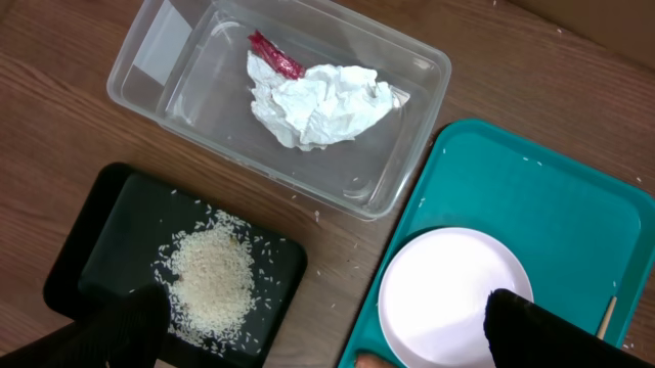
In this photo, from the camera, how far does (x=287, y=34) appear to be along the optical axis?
431 mm

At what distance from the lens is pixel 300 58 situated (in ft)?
1.411

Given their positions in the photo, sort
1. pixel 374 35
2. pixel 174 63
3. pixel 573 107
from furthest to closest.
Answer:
pixel 573 107 > pixel 174 63 > pixel 374 35

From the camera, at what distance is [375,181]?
0.426 m

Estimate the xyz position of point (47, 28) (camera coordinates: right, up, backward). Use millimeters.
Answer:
(-381, 213, -447)

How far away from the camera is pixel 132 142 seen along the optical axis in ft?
1.425

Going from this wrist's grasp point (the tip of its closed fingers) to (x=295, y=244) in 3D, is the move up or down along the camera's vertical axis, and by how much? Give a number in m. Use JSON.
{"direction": "down", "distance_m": 0.042}

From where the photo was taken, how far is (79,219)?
1.283ft

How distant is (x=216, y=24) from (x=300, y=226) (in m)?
0.288

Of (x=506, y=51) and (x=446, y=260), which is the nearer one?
(x=446, y=260)

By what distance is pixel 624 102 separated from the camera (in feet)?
1.436

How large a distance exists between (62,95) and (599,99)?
71.5 cm

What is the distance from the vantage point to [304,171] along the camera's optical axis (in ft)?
1.400

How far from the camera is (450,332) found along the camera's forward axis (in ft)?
1.350

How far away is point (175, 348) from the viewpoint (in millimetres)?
408

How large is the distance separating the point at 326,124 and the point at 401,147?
10.5 cm

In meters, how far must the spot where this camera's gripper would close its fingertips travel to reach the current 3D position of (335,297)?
0.342

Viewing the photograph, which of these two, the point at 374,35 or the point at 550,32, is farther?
the point at 550,32

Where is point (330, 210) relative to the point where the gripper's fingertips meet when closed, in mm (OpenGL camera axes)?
(3, 1, -333)

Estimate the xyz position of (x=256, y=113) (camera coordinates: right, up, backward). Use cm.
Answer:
(-8.7, 8.5, -39.8)

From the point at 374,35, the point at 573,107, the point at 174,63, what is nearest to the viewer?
the point at 374,35

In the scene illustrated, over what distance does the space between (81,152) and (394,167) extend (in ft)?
1.345

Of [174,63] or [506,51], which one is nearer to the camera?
[174,63]

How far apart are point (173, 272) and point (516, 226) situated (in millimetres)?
439

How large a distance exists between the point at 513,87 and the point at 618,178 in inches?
7.10

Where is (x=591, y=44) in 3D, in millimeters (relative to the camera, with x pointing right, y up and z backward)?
(354, 189, -443)

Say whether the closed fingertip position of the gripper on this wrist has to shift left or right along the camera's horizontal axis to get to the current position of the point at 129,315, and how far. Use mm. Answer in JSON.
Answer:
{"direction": "left", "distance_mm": 46}
